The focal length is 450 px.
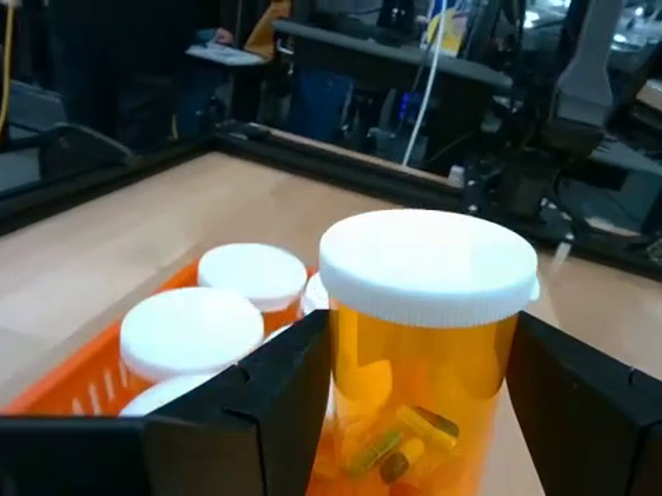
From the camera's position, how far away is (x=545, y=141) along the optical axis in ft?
1.445

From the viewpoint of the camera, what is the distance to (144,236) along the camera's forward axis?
1.089 feet

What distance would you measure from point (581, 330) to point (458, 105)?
557 mm

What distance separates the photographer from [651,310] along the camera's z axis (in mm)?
393

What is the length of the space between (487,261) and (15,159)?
2.781 m

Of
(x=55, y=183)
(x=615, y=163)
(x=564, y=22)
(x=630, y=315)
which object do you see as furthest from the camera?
(x=615, y=163)

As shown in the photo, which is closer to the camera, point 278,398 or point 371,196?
point 278,398

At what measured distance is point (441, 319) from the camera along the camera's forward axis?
86mm

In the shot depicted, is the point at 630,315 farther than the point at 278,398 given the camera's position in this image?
Yes

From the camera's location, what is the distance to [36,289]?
0.844ft

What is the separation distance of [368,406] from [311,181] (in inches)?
16.92

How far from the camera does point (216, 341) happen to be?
0.149m

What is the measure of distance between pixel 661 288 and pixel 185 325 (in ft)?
1.623

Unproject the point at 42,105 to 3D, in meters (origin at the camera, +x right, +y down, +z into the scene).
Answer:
(-1.853, -0.915, 3.008)

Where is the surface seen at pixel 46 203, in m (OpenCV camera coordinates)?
(-0.198, -0.031, 0.325)

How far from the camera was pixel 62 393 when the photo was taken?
144 millimetres

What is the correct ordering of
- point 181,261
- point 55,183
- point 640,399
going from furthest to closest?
point 55,183
point 181,261
point 640,399

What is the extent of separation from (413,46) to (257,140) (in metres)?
0.452

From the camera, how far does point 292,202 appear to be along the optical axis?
1.467 ft

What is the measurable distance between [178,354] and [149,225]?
22.9cm

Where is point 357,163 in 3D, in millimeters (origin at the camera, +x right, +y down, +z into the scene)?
(33, -102, 541)

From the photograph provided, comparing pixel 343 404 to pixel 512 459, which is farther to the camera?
pixel 512 459

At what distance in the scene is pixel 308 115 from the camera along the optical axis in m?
2.041
